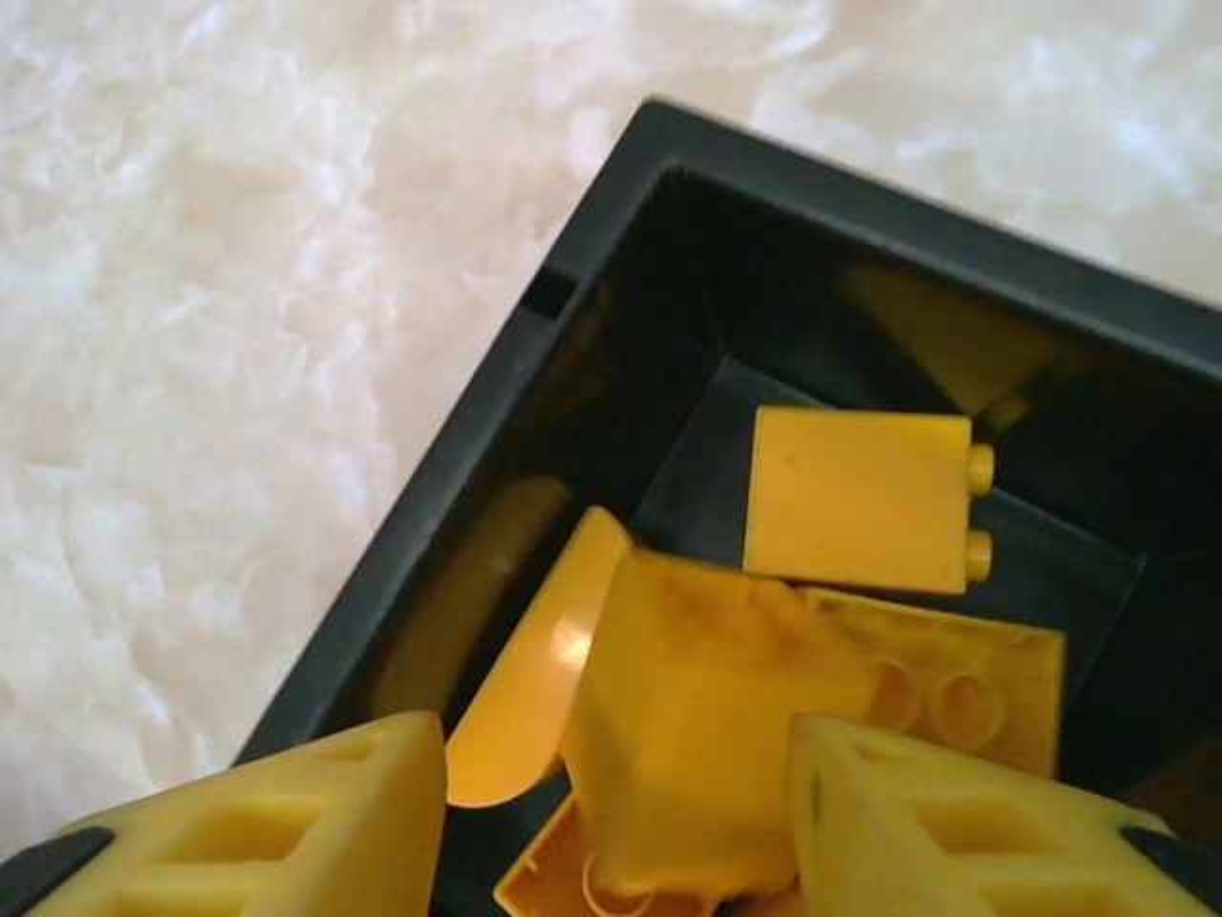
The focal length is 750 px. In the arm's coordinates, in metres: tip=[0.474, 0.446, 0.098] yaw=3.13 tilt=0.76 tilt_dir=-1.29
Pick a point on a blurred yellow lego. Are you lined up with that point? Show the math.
Blurred yellow lego: at (707, 709)
Where the gripper would land if lowered vertically: (655, 735)
Error right in the image ~ 0.008 m
Error up in the image ~ 0.003 m
Image right, in the arm's axes = (cos(yaw), sin(yaw)) = (cos(3.13), sin(3.13)) = (-1.000, 0.012)
Image up, in the arm's axes = (-sin(yaw), cos(yaw)) = (-0.012, -1.000)
Move = error right * image right + error up * image up = 0.008 * (-1.000, 0.012) + 0.003 * (-0.012, -1.000) = (-0.008, -0.003) m
Goal = tip + move = (0.474, 0.446) + (-0.008, -0.003) = (0.466, 0.443) m
Length of the move = sqrt((-0.008)**2 + (-0.003)**2) = 0.009 m
Lined up (within 0.02 m)? 0.009 < 0.02, so yes
